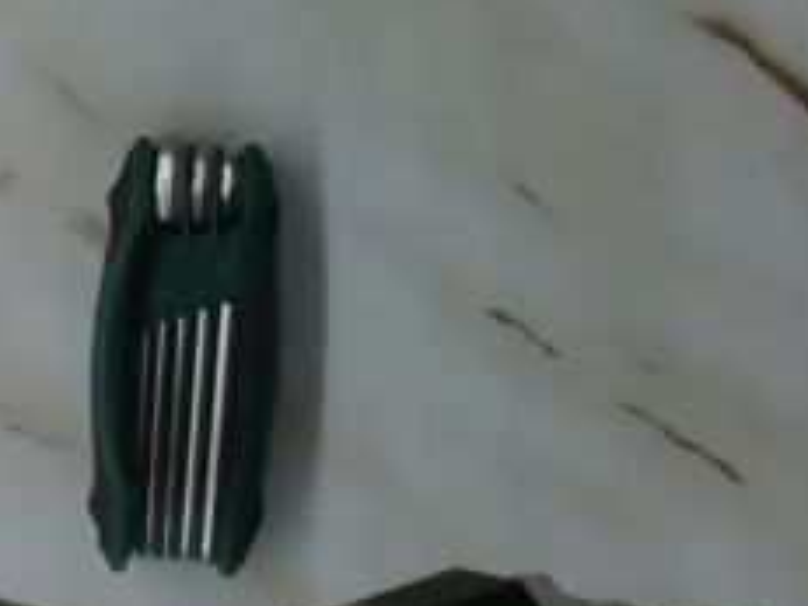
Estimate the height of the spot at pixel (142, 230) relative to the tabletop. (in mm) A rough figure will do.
19 mm
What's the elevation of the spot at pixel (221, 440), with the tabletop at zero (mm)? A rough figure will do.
19 mm
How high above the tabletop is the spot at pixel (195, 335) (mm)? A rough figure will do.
18 mm
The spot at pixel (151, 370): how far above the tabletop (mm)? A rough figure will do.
18 mm
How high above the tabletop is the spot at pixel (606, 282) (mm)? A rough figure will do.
0 mm
